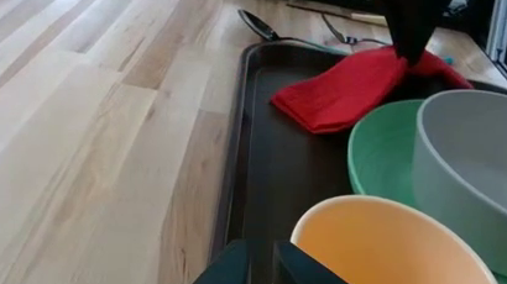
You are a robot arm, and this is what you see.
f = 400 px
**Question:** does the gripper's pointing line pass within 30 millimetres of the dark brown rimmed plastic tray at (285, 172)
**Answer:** No.

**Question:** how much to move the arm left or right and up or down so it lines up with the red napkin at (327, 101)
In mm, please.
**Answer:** Right by 87 millimetres / up by 4 millimetres.

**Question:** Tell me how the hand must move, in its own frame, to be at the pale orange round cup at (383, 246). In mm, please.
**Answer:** Right by 64 millimetres / down by 34 millimetres / forward by 75 millimetres.

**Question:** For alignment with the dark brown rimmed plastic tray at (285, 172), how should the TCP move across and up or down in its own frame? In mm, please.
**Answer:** Right by 36 millimetres / down by 43 millimetres.

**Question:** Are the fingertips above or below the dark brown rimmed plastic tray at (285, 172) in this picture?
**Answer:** Below.

